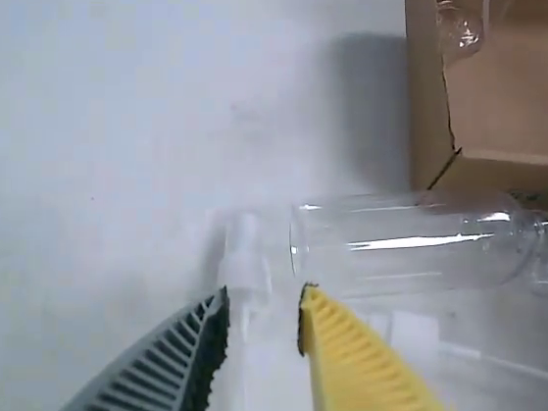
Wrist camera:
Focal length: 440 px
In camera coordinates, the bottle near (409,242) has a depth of 0.22 metres.
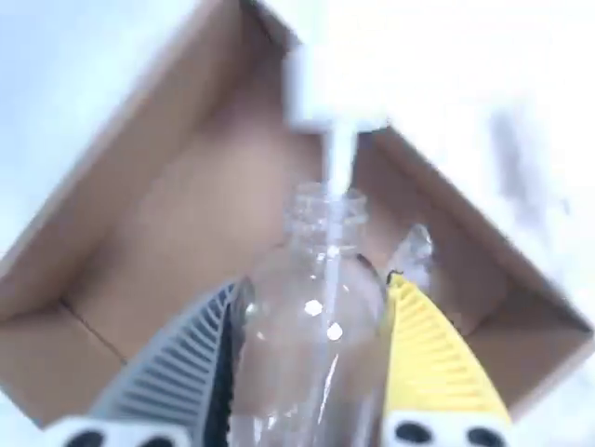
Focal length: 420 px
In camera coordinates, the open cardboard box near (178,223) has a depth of 0.19 metres.
